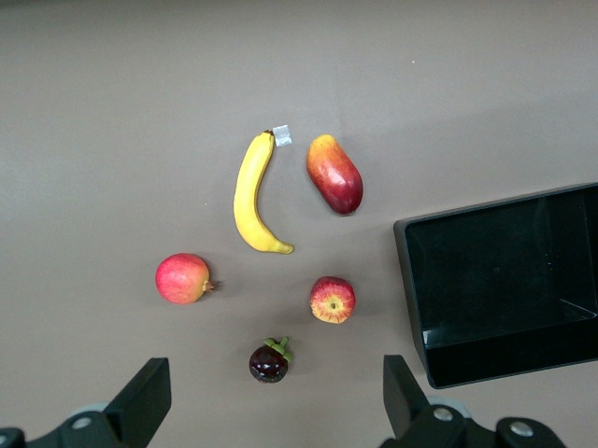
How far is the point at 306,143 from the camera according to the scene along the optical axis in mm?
563

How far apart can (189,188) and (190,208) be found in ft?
0.107

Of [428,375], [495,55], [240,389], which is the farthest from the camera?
[240,389]

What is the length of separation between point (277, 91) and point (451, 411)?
1.733 feet

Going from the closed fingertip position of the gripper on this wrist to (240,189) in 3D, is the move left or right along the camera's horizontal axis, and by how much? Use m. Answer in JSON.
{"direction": "left", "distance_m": 0.081}

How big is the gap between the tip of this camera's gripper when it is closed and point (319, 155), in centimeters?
39.4

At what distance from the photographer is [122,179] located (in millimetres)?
575

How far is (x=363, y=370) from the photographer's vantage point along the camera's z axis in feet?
1.972

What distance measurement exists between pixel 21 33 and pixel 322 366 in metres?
0.707

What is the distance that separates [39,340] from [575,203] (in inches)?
35.54

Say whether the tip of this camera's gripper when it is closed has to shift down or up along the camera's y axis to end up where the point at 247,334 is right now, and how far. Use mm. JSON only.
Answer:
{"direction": "down", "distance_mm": 114}

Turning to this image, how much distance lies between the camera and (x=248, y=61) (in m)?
0.551

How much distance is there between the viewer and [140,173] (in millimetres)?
573

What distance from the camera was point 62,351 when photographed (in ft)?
1.996

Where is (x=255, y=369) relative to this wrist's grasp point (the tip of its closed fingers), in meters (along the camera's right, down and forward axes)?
(-0.061, 0.154, 0.388)

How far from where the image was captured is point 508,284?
579 mm

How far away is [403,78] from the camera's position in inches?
21.61

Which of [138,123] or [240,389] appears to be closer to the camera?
[138,123]

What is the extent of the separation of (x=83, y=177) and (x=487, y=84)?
2.125 feet

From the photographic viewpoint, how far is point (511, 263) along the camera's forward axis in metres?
0.575

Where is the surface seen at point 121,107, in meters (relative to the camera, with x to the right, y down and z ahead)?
(-0.282, -0.188, 0.562)

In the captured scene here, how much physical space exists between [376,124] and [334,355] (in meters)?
0.378

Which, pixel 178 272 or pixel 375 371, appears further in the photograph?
pixel 375 371

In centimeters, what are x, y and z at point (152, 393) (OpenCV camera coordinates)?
(-5.5, 6.1, 13.2)

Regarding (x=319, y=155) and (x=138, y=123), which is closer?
(x=319, y=155)

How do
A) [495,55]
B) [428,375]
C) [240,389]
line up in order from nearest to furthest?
[428,375]
[495,55]
[240,389]

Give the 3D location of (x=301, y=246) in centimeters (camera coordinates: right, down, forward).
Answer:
(-0.1, 3.0, 58.1)
